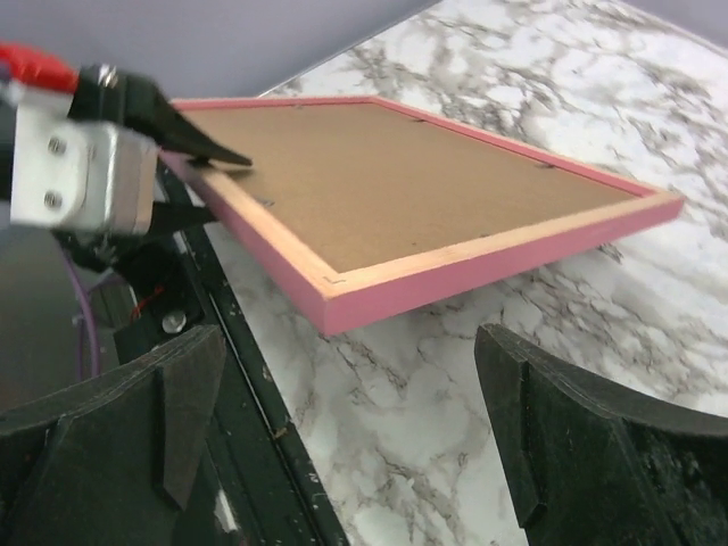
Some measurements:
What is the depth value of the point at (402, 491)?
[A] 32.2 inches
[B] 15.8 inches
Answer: B
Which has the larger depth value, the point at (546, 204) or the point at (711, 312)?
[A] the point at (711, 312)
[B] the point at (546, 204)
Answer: A
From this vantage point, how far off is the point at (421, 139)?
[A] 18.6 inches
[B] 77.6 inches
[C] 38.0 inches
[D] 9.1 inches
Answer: A
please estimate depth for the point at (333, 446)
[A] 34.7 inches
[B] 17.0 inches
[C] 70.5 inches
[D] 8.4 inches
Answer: B
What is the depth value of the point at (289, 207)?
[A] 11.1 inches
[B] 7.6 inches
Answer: A
